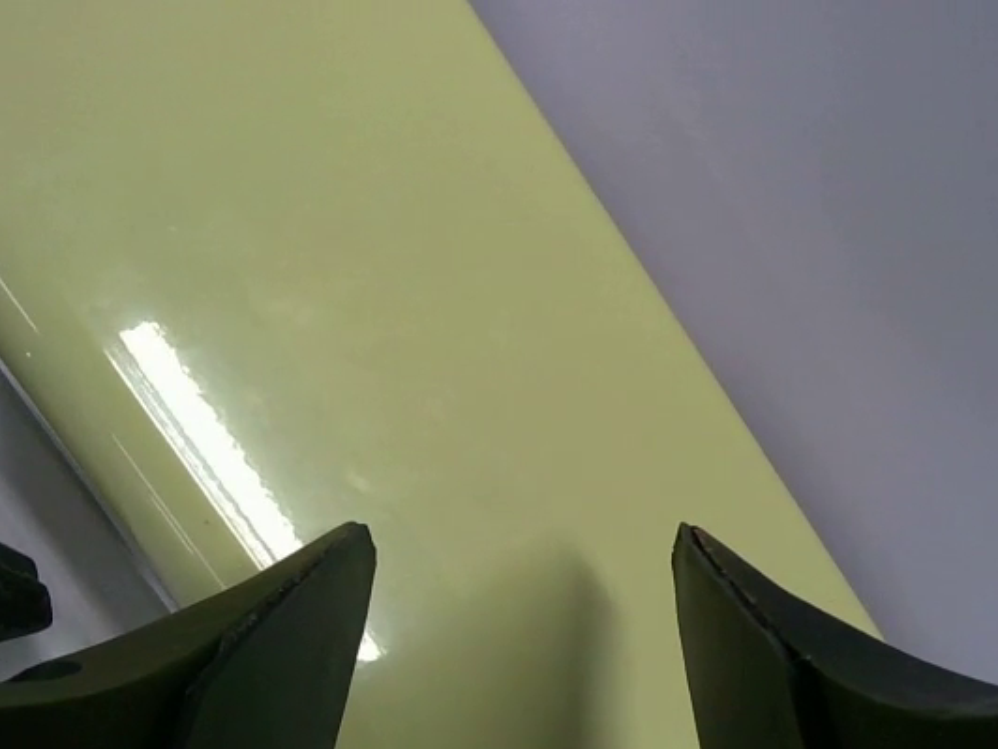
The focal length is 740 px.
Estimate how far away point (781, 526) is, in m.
0.203
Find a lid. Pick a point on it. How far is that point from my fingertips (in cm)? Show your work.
Where the fingertips would meet: pixel (520, 543), depth: about 14.9 cm
Lid: pixel (423, 376), depth: about 16.6 cm
Ahead = object depth - fingertip depth = 16.6 - 14.9 = 1.7 cm
Right of the fingertips: about -2.3 cm
Down from the fingertips: about -3.6 cm
Straight-line distance = sqrt(ahead^2 + right^2 + down^2) = sqrt(1.7^2 + (-2.3)^2 + (-3.6)^2) = 4.6 cm
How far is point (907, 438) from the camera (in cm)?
39.9
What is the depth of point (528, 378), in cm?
17.8
